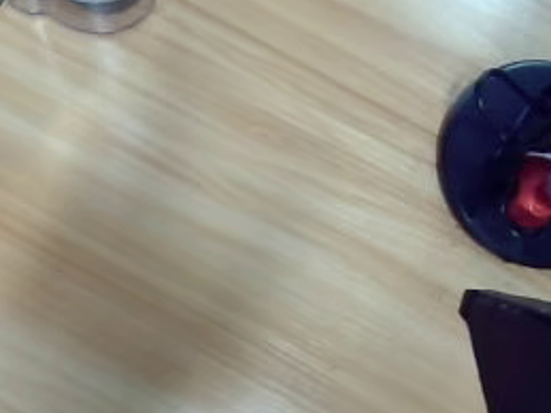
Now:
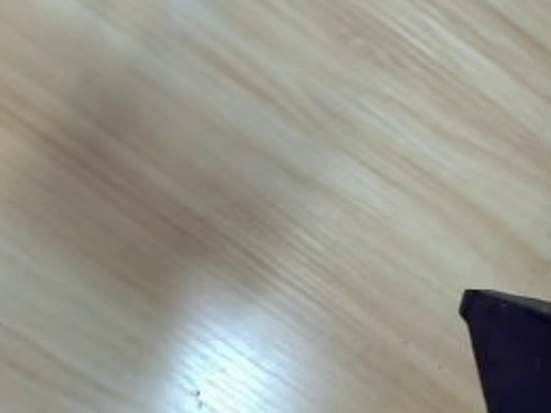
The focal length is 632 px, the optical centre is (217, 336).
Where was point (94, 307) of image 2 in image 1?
[54, 364]
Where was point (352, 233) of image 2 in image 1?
[271, 279]
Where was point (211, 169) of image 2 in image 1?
[145, 239]
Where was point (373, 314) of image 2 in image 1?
[299, 346]
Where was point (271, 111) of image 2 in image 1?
[190, 189]
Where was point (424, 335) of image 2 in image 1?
[348, 361]
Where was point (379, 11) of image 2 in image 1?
[268, 105]
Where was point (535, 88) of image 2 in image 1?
[403, 150]
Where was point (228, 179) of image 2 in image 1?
[160, 246]
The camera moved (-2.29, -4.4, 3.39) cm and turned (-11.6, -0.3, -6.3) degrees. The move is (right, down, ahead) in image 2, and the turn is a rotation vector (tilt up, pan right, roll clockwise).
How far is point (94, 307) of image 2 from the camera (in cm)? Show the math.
Same point in image 1: (54, 364)
Lens distortion: small
Without the rotation = (54, 364) rotated by (11.6, 0.3, 6.3) degrees = (60, 217)
Disparity in y = 217 − 307 = -90 px
Pixels from centre = 217 − 336 = -119 px
Depth = (focal length × move down − pixels from centre × move ahead) / disparity = (632 × (-4.4) − (-119) × 3.39) / (-90) = (-2780.8 − (-403.41)) / (-90) = -2377.39 / (-90) = 26.4 cm
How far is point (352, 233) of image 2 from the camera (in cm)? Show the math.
Same point in image 1: (271, 279)
Lens distortion: small
Without the rotation = (271, 279) rotated by (11.6, 0.3, 6.3) degrees = (290, 153)
Disparity in y = 153 − 233 = -80 px
Pixels from centre = 153 − 336 = -183 px
Depth = (focal length × move down − pixels from centre × move ahead) / disparity = (632 × (-4.4) − (-183) × 3.39) / (-80) = (-2780.8 − (-620.37)) / (-80) = -2160.43 / (-80) = 27.0 cm
